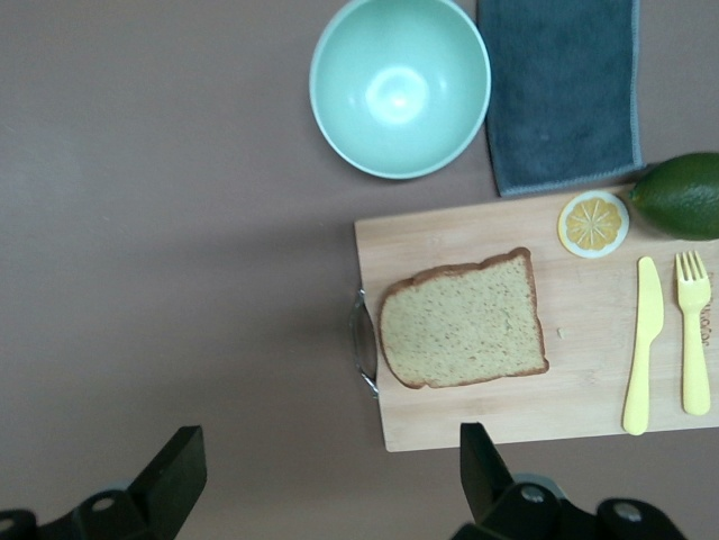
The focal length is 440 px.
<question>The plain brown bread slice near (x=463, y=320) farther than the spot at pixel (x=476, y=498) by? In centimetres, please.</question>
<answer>26.0cm</answer>
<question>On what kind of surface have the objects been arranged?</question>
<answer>A plain, grey-brown tabletop</answer>
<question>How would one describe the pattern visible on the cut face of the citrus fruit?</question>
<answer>The cut face shows yellow segments radiating from the centre, surrounded by a pale ring of pith.</answer>
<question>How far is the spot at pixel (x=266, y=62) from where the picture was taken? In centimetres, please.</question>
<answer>37.2cm</answer>
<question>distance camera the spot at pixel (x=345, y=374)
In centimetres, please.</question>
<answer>43.6cm</answer>
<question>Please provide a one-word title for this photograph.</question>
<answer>Breadboard</answer>
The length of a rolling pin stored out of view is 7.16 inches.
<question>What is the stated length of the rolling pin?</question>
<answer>The stated length of the rolling pin is 7.16 inches.</answer>
